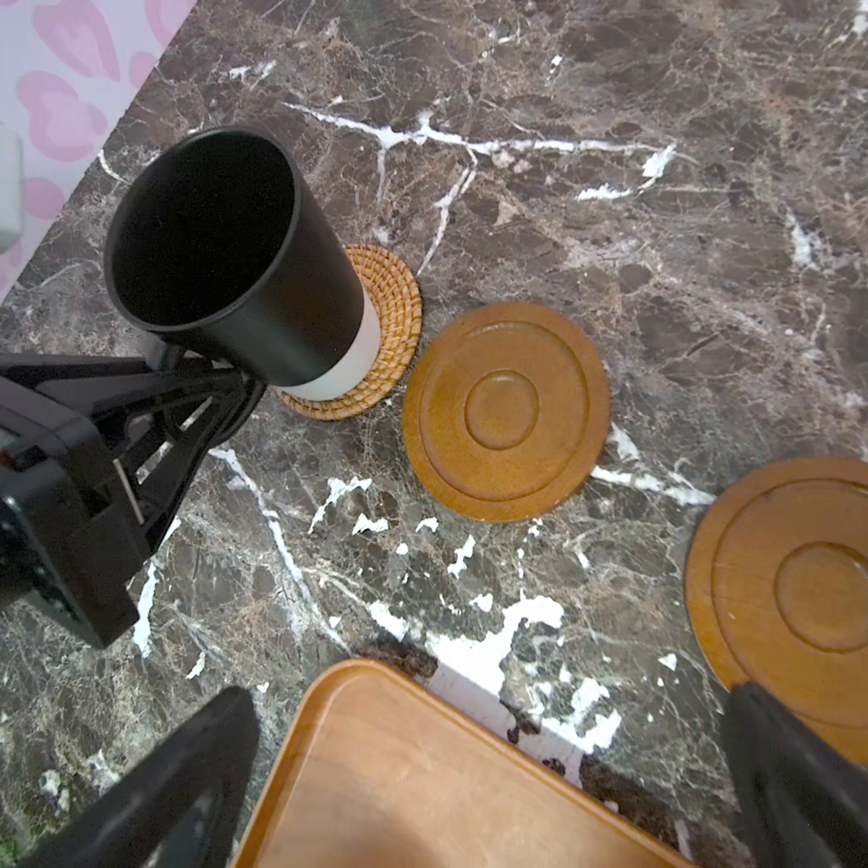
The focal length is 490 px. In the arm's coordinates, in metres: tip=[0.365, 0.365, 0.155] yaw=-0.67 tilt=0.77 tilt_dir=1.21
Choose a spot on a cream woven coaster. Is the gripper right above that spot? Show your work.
Cream woven coaster: pixel (386, 275)
Where the gripper would land: (567, 629)
Error right in the picture ≈ -0.099 m
Error up in the picture ≈ 0.184 m
Picture right, in the arm's axes = (cos(yaw), sin(yaw)) = (cos(-0.67), sin(-0.67)) = (0.784, -0.621)
Picture up, in the arm's axes = (-sin(yaw), cos(yaw)) = (0.621, 0.784)
Move = error right * picture right + error up * picture up = -0.099 * (0.784, -0.621) + 0.184 * (0.621, 0.784) = (0.037, 0.206) m
Target = tip + move = (0.365, 0.365) + (0.037, 0.206) = (0.402, 0.571) m
Distance to move = sqrt(0.037^2 + 0.206^2) = 0.209 m
Lined up (within 0.02 m)? 0.209 >= 0.02, so no
